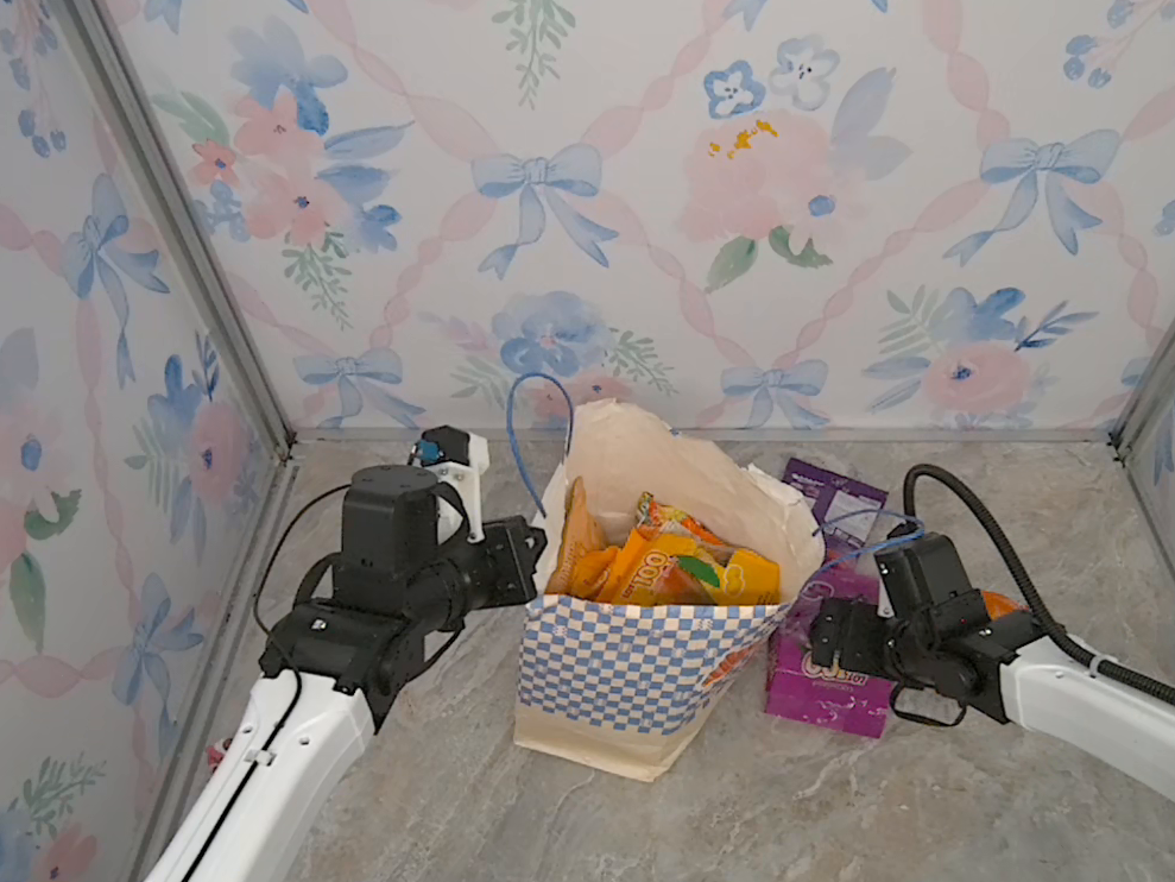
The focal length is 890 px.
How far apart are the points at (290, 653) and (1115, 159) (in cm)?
96.6
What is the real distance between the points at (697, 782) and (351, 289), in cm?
72.0
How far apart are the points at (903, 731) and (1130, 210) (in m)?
0.646
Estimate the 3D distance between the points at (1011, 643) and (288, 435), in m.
1.003
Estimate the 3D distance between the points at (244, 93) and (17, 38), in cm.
19.2
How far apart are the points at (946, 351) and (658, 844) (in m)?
0.727
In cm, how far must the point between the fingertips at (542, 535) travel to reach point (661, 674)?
16.3
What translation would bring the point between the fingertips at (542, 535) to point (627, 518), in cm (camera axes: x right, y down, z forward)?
7.0, -1.7, 23.1
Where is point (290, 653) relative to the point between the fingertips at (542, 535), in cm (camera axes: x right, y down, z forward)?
-12.1, 6.9, -25.3
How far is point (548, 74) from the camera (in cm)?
90.3
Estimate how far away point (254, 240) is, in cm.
103.4
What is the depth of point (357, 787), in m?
0.916
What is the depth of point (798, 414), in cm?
124.8
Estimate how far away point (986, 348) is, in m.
1.166
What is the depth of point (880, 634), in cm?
81.3
